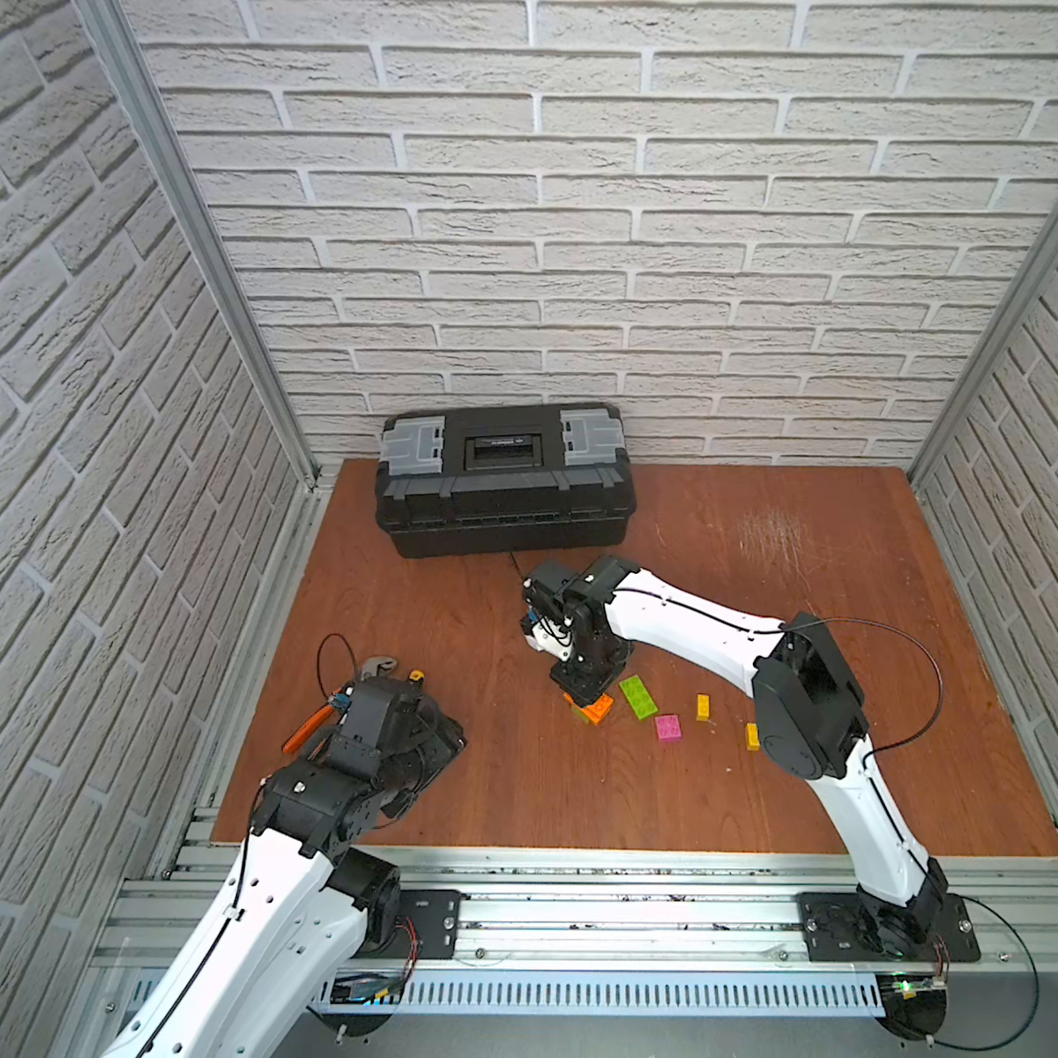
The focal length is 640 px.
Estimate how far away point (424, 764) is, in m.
0.693
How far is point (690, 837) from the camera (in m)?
0.824
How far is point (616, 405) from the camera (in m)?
1.145
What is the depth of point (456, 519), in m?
1.007
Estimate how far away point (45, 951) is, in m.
0.667
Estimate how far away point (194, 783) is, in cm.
91.0
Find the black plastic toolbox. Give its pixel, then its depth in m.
(495, 482), 0.979 m
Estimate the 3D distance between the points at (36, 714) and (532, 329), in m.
0.801
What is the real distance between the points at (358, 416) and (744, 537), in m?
0.736
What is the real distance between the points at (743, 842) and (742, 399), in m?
0.722
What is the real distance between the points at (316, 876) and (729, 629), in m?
0.402
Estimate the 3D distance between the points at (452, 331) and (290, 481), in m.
0.454
